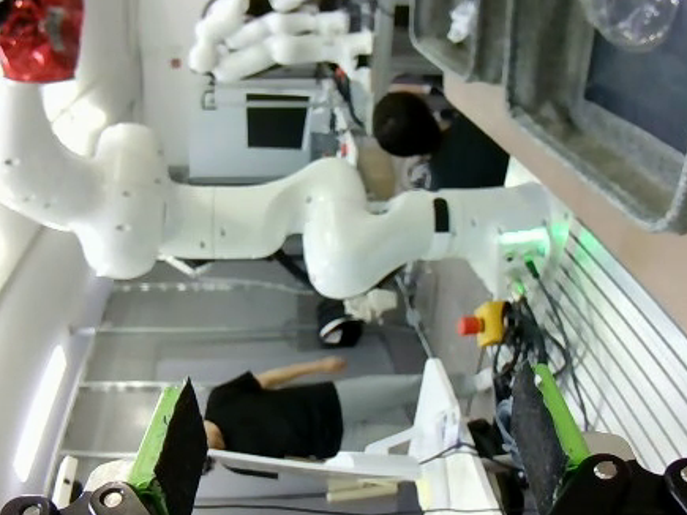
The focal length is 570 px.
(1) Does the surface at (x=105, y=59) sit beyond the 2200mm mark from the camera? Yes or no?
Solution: yes
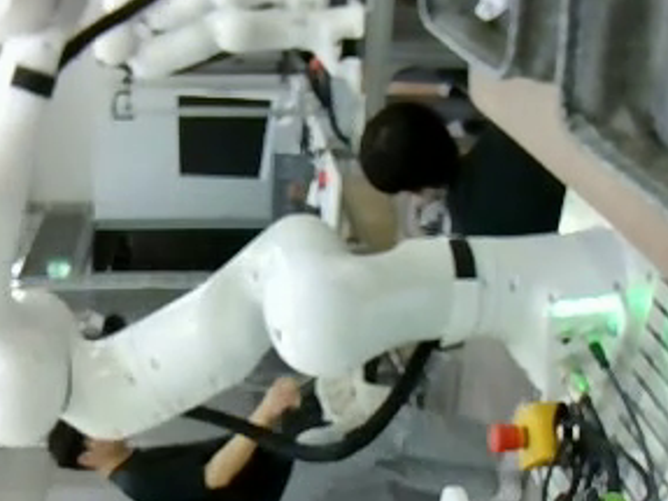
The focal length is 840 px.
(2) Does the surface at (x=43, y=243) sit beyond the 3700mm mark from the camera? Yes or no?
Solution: yes
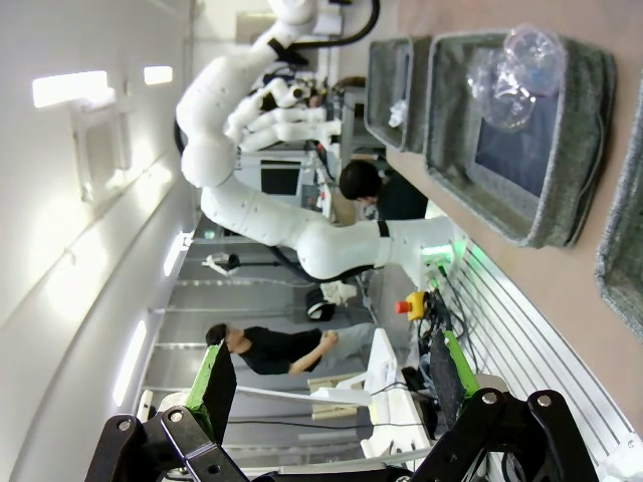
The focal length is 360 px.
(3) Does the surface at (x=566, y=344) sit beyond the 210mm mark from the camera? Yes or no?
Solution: yes
